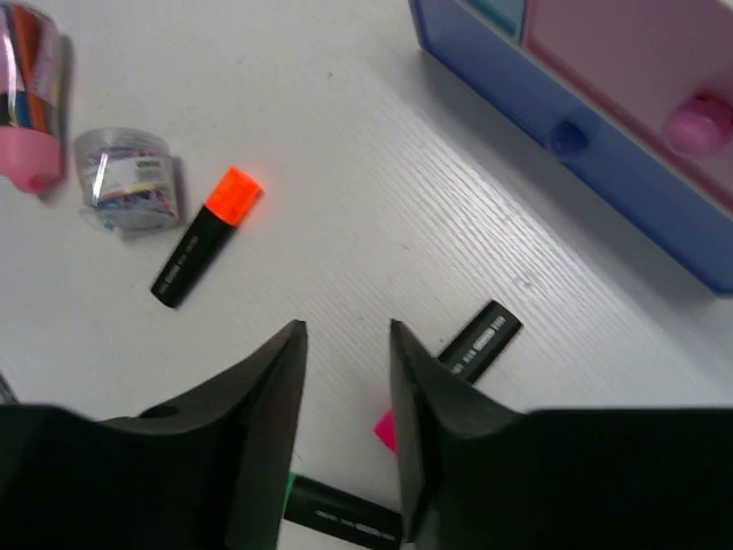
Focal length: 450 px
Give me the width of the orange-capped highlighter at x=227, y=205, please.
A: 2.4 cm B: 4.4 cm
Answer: A: 2.4 cm
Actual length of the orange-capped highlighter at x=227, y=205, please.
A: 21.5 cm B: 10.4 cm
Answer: B: 10.4 cm
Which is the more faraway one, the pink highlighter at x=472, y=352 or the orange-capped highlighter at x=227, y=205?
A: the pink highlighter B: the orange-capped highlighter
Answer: B: the orange-capped highlighter
